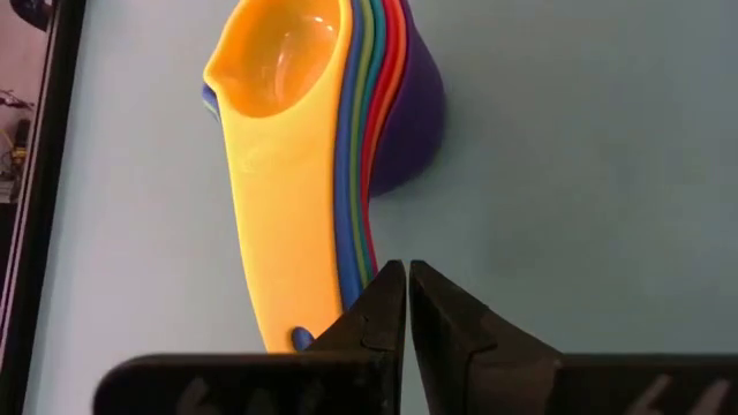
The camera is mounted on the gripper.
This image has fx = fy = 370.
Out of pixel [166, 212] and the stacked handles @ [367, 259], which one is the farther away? pixel [166, 212]
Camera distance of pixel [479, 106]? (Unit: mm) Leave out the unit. 157
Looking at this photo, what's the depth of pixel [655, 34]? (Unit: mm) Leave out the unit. 130
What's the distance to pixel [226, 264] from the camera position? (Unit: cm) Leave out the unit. 21
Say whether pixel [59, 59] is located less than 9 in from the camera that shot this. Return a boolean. false
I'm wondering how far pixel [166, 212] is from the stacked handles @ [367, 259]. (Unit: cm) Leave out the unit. 19
